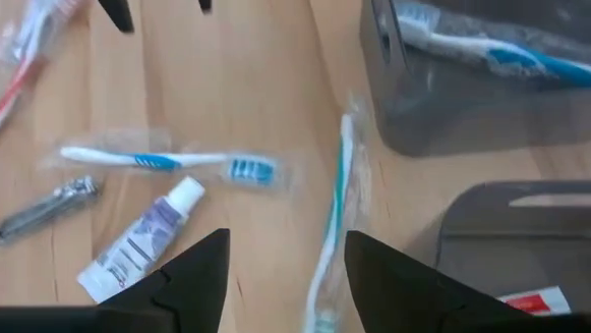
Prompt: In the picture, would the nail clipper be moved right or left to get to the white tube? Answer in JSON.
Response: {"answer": "right"}

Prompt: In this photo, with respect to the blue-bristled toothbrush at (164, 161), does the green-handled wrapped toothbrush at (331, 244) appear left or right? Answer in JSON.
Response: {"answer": "right"}

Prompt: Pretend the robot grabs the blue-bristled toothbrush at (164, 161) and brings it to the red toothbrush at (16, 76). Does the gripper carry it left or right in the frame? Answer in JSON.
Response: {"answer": "left"}

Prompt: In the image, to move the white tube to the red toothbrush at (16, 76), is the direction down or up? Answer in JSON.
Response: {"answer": "up"}

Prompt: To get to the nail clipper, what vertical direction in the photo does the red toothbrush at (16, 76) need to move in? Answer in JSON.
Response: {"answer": "down"}

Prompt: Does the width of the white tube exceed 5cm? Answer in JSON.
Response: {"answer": false}

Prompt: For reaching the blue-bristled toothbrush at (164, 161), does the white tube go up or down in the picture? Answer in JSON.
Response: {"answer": "up"}

